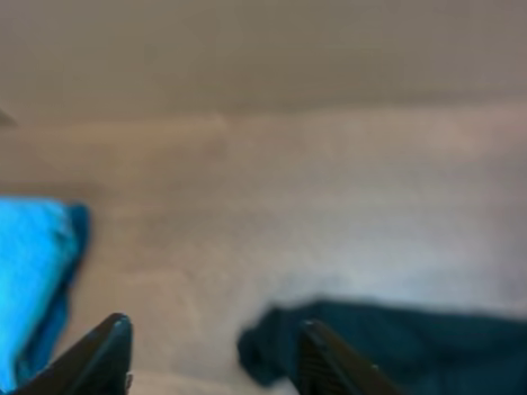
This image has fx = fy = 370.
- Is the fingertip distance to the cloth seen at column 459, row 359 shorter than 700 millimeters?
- yes
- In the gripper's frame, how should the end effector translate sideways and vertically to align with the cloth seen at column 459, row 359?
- right 242 millimeters; down 227 millimeters
